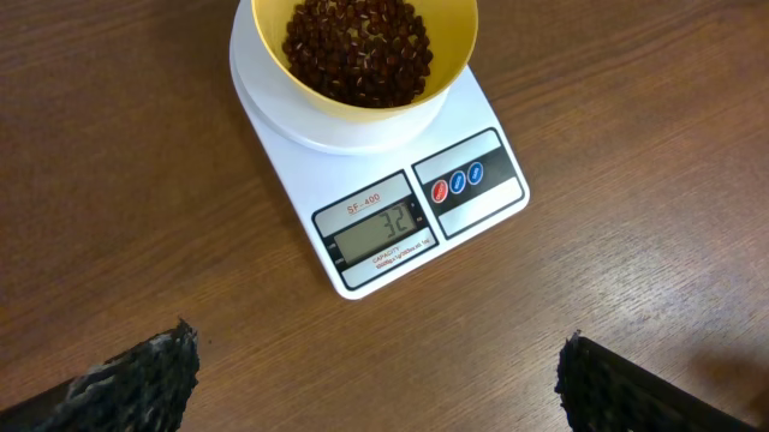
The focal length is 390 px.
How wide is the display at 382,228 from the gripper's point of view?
2.0 centimetres

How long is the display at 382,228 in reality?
5.1 centimetres

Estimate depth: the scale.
25.7 centimetres

